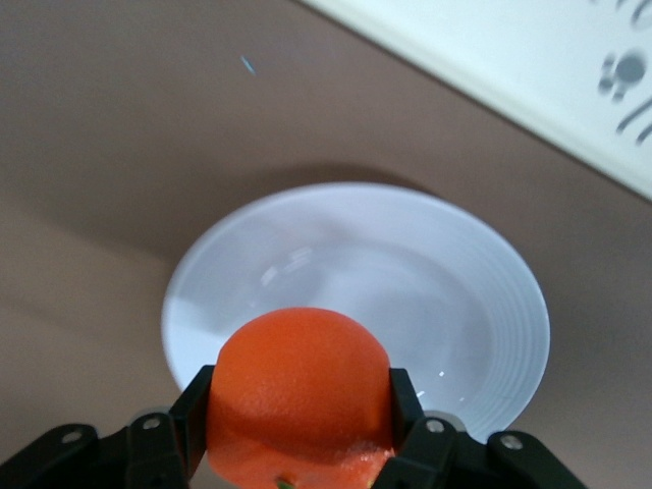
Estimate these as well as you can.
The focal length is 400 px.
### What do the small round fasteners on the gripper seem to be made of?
Metal.

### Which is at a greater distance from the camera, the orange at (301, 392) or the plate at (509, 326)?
the plate

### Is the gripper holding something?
Yes, it is.

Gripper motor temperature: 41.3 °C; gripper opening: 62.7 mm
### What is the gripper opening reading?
The gripper opening reads 62.7 mm.

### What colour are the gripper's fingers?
Black.

